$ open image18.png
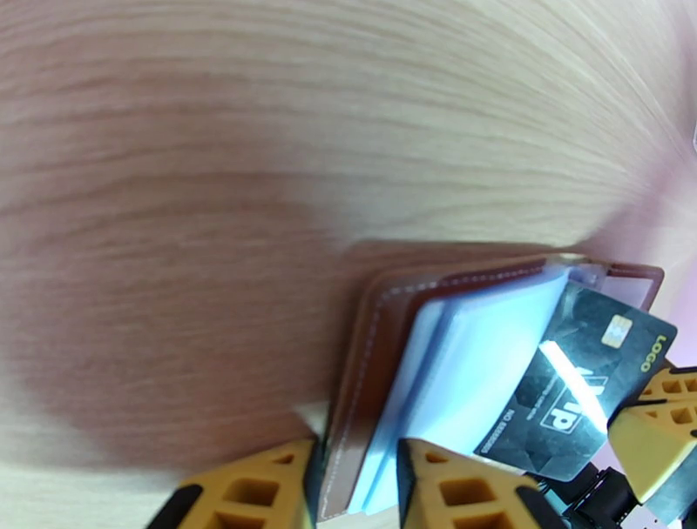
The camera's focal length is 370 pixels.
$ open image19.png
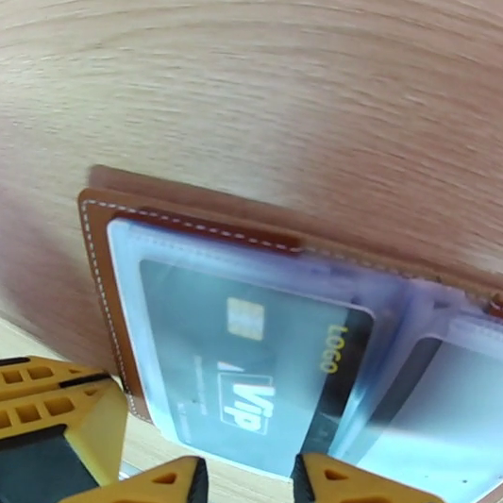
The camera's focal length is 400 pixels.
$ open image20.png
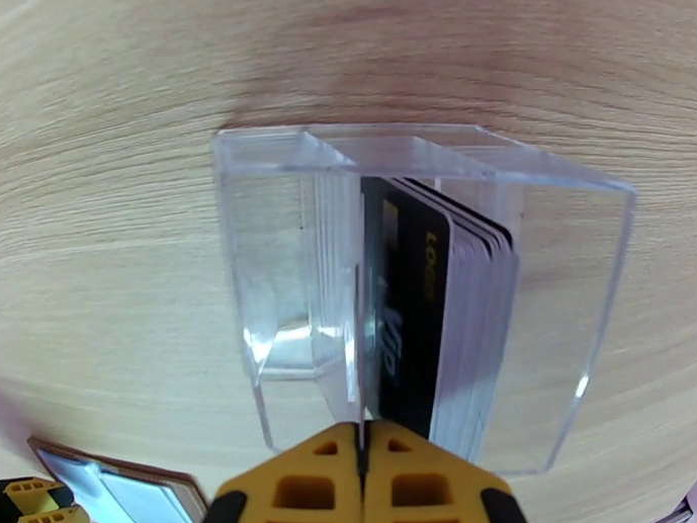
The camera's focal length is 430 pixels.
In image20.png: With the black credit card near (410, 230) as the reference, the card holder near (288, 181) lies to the left in the picture.
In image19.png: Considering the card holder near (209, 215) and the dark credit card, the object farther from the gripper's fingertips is the card holder.
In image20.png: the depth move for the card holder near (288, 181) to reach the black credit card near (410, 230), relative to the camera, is closer
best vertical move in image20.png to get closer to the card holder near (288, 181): up
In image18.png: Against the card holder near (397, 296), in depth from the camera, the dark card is farther.
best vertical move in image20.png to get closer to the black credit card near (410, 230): up
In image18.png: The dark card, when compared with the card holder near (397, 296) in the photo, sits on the right.
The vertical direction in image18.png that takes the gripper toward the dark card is up.
